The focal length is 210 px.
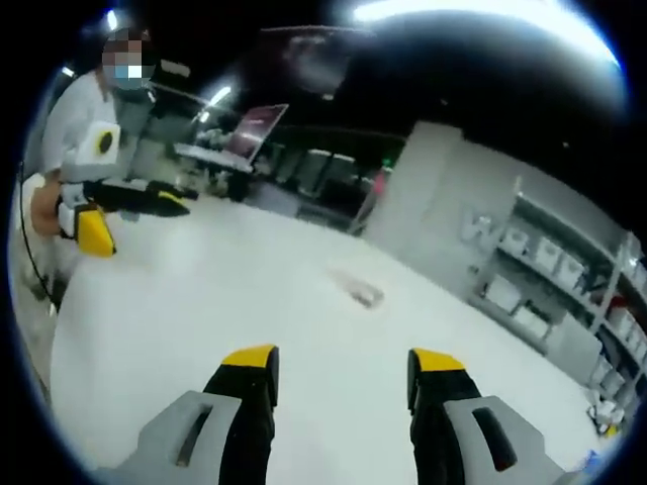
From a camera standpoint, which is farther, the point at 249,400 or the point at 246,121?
the point at 246,121

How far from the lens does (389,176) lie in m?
3.02

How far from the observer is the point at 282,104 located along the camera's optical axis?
1.970 ft

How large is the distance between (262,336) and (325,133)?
14.643 ft

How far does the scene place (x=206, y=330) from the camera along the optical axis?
16.5 centimetres

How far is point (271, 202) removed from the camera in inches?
98.90

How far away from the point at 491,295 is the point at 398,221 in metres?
1.59

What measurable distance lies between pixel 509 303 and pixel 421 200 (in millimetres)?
1775

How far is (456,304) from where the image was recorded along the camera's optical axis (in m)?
0.78

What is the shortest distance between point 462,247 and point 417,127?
76.66 inches

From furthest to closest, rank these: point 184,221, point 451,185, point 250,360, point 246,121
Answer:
point 451,185
point 246,121
point 184,221
point 250,360

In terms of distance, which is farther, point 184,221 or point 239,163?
point 239,163

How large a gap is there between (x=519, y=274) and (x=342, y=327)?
9.532 feet

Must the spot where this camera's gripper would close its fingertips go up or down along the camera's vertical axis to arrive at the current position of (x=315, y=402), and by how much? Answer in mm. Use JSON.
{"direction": "down", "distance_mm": 76}

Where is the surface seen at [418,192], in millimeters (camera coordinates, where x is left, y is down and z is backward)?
(-1128, -802, -2762)

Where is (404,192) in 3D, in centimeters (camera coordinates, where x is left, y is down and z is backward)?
(-96.5, -81.8, -286.4)

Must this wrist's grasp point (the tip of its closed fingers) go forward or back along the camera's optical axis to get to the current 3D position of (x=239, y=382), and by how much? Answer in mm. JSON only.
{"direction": "back", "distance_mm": 59}

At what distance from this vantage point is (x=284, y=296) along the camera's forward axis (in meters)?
0.30

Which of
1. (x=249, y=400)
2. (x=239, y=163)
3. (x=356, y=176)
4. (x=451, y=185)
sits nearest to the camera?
(x=249, y=400)

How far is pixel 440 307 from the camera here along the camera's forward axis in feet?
2.06

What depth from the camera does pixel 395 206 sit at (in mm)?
2928

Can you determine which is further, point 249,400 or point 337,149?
point 337,149

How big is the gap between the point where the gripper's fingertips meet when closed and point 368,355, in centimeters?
15.1

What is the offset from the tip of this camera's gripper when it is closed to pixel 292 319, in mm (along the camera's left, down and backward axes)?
(67, 32, -127)

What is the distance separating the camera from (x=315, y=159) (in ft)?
13.16

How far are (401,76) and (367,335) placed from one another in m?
3.20

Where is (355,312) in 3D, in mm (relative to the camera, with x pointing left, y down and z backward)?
(-31, 107, -353)
